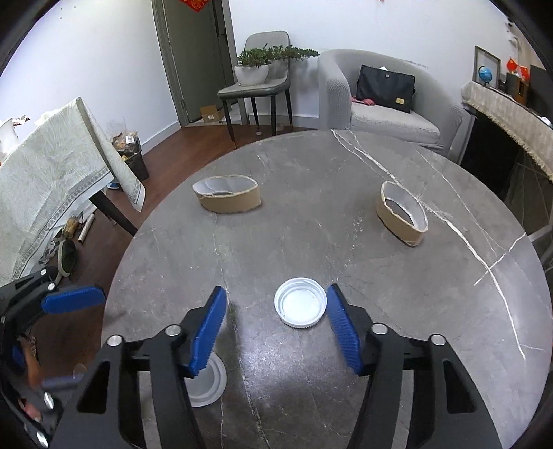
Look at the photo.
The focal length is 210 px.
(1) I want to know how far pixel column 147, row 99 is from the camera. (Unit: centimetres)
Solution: 146.3
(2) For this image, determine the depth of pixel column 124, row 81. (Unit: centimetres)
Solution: 114.1
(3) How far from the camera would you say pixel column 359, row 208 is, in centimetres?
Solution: 17.9
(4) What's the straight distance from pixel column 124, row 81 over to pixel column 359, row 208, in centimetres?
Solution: 215.2
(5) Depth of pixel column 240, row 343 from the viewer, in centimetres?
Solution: 11.4
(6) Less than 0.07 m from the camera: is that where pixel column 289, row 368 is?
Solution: no
